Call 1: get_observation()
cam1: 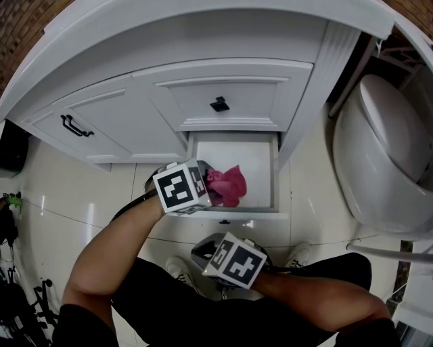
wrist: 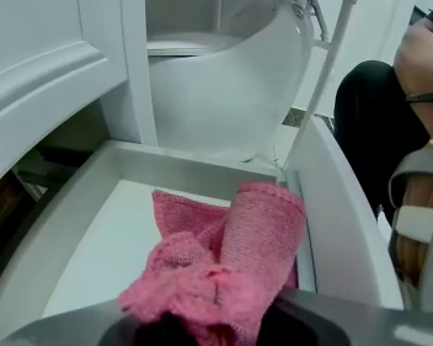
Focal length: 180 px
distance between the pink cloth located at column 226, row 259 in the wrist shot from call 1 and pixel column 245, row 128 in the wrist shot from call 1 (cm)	59
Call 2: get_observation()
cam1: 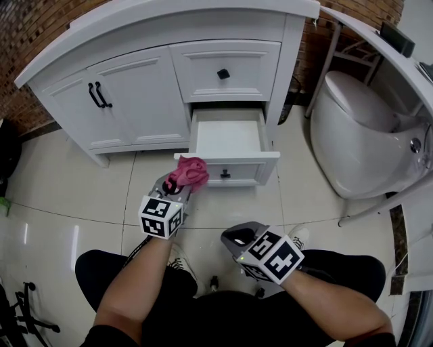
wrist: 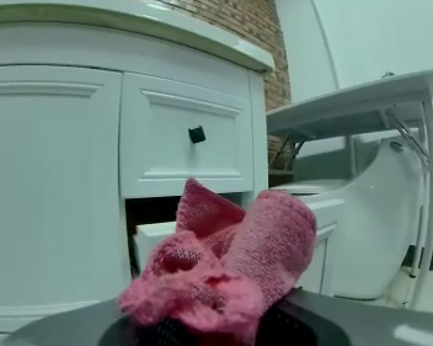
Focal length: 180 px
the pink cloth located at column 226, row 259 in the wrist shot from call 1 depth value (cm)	7
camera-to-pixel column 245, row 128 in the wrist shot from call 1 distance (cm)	63
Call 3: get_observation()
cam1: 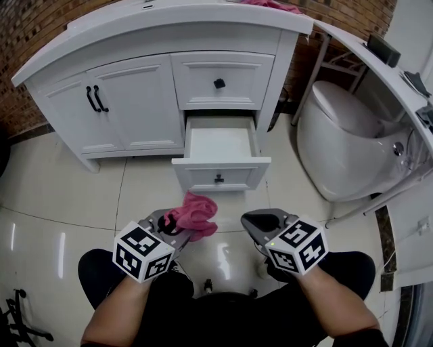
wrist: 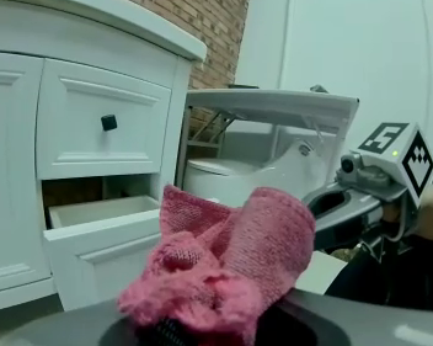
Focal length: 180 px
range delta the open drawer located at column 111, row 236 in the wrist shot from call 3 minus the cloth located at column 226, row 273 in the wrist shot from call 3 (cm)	13
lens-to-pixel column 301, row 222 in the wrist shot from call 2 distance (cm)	8
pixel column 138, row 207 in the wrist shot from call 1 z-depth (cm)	21
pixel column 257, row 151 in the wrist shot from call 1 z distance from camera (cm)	76
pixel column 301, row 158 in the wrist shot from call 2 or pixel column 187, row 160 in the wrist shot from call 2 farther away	pixel column 301, row 158 in the wrist shot from call 2
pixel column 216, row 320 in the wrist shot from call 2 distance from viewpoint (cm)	6
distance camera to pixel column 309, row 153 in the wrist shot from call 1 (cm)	16
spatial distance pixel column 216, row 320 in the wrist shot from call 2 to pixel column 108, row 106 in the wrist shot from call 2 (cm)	33
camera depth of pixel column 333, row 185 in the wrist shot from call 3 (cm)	22
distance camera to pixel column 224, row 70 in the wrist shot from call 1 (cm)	47
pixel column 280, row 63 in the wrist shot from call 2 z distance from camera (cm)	133
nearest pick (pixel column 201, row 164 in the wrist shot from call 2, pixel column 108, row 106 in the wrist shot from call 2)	pixel column 108, row 106 in the wrist shot from call 2
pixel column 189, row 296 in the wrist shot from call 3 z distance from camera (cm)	6
